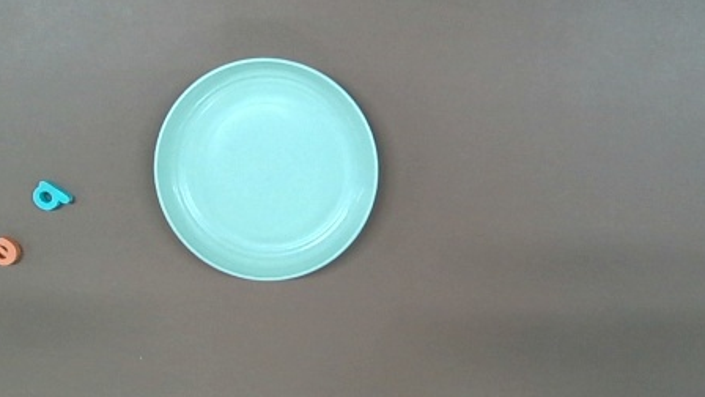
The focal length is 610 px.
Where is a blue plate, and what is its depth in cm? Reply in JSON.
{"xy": [265, 148], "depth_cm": 55.8}
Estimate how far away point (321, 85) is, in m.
0.54
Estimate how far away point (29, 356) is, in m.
0.60
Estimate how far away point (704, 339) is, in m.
0.58
